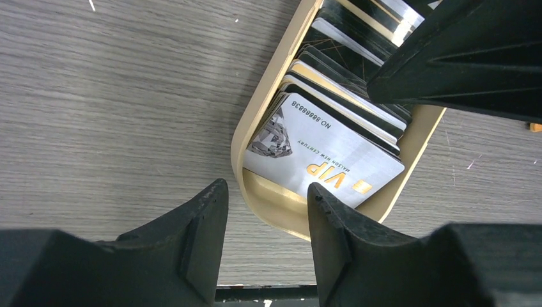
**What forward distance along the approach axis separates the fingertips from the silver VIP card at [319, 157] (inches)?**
0.6

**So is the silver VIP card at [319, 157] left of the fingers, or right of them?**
right

